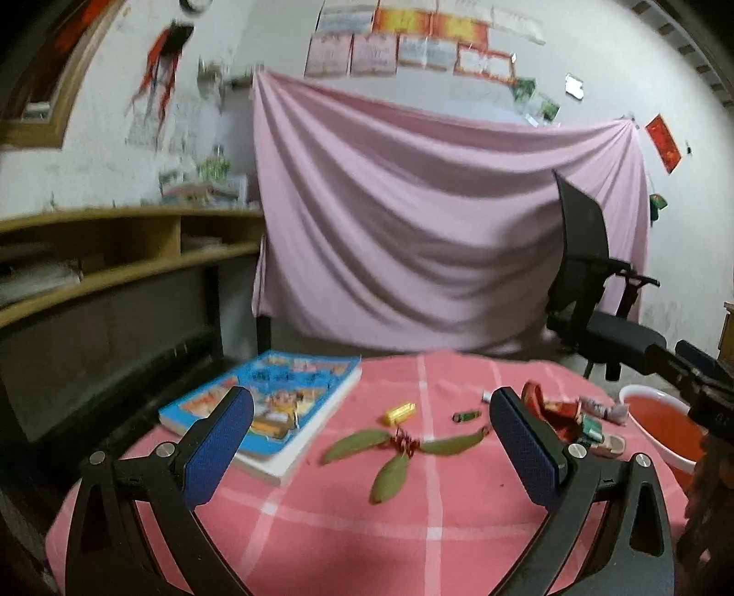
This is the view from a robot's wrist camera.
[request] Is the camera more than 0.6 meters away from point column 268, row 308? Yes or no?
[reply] Yes
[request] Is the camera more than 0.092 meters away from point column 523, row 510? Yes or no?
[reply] Yes
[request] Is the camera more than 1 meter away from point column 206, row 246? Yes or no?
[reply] No
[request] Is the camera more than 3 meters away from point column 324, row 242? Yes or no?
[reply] No
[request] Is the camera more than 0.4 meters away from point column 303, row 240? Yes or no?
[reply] Yes
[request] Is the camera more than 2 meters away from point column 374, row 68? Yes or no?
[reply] No
